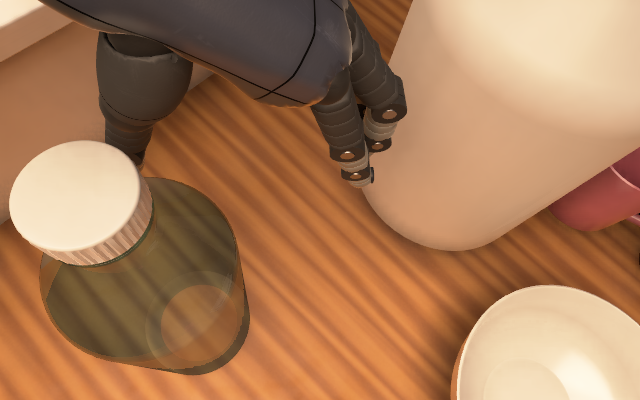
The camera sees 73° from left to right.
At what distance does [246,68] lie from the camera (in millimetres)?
127

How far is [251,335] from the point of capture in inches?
15.23

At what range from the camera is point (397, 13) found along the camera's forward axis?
0.572 meters

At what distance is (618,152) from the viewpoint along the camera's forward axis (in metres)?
0.260

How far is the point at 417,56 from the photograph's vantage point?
0.283 metres

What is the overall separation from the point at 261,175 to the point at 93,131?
0.542ft

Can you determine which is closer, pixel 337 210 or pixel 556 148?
pixel 556 148

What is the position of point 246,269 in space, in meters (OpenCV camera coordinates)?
(-0.070, 0.066, 0.410)

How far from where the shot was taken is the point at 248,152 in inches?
18.15

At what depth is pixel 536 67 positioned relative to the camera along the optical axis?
22.4 cm

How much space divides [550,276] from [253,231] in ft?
1.015

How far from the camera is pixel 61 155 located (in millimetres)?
136

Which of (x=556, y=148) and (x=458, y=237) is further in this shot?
(x=458, y=237)

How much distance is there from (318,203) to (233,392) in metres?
0.194

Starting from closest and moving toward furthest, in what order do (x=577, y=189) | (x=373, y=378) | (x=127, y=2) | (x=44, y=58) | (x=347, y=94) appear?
(x=127, y=2) < (x=347, y=94) < (x=44, y=58) < (x=373, y=378) < (x=577, y=189)

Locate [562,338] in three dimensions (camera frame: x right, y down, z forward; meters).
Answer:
(0.225, 0.128, 0.398)

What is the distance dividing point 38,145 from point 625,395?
554mm

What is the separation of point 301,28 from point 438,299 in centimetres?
35.1

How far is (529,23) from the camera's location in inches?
8.75

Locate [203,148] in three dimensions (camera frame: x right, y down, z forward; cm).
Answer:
(-12.4, -5.5, 45.7)

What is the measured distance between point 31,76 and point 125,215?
0.870 feet

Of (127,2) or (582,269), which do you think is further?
(582,269)

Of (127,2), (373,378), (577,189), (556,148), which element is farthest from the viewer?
(577,189)
